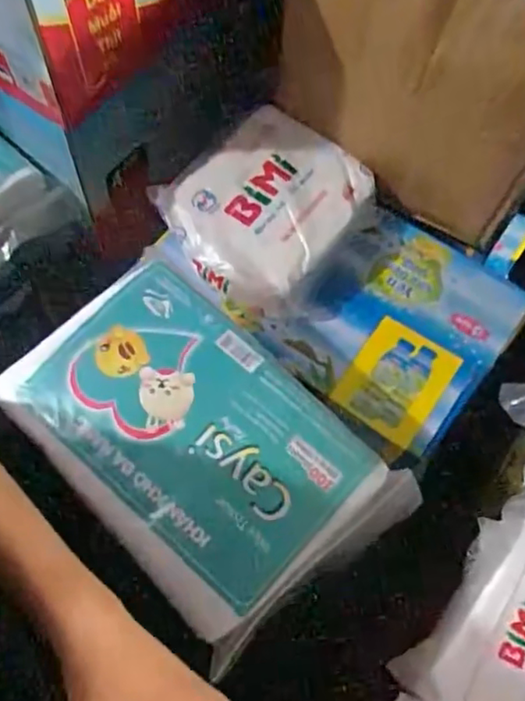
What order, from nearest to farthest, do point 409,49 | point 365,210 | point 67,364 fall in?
point 67,364
point 409,49
point 365,210

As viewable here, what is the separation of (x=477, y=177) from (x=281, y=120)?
0.22m

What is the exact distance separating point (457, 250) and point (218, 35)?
351 millimetres

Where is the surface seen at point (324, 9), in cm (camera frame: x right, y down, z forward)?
(5.5, -31.7, 59.9)

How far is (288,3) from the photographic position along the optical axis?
607 millimetres

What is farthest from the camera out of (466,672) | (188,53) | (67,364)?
(188,53)

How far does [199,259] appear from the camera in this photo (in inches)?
25.99

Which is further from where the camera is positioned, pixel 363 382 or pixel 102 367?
pixel 363 382

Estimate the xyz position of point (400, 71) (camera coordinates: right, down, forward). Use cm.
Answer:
(12.7, -25.8, 59.7)

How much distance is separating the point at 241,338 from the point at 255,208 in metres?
0.19

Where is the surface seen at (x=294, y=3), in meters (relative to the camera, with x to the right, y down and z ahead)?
(0.028, -0.327, 0.606)

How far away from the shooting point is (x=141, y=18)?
0.61 meters

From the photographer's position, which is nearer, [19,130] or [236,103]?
[236,103]

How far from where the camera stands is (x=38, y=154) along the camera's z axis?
785 mm

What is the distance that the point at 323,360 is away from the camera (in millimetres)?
661

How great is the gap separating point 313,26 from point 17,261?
409 millimetres

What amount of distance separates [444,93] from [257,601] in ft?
1.55

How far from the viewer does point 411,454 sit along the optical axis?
0.63 meters

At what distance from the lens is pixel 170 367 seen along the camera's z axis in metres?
0.52

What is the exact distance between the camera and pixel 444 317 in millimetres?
688

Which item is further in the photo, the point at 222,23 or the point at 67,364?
the point at 222,23

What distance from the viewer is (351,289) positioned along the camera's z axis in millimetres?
711

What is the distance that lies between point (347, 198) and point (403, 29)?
0.17 metres
